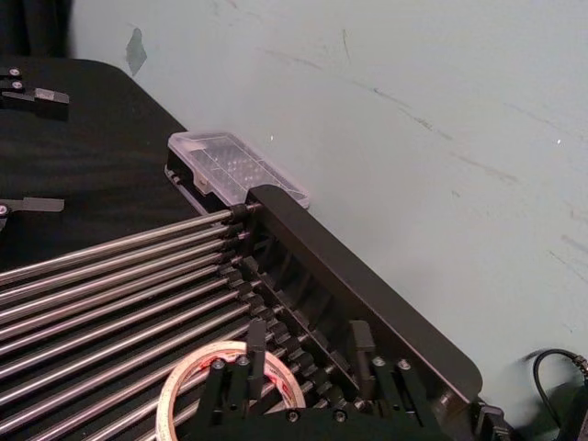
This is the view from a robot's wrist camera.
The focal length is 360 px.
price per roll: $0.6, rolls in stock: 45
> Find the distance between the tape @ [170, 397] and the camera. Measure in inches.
~8.4 inches
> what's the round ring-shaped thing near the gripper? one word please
tape
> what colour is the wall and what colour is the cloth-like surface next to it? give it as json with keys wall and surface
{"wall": "light grey", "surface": "black"}
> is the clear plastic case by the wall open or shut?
the clear plastic case is shut.
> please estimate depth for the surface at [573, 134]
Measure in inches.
~8.8 inches
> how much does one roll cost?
$0.6 per roll
